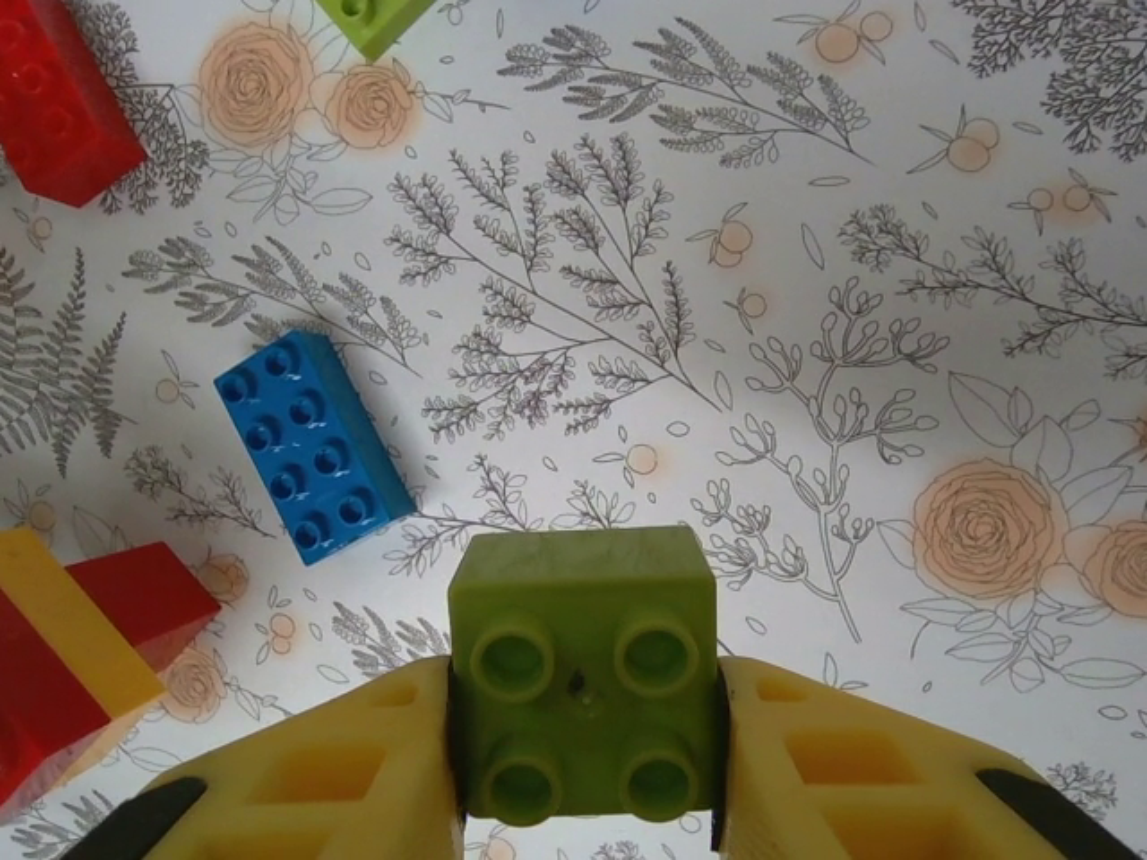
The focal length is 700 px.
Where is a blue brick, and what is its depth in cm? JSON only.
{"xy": [316, 448], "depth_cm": 20.0}
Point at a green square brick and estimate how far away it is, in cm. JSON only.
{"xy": [583, 631], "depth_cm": 8.2}
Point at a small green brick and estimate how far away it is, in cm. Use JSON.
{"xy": [371, 25], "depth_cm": 20.7}
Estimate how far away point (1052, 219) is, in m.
0.188
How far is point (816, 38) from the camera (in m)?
0.196
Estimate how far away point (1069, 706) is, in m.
0.191
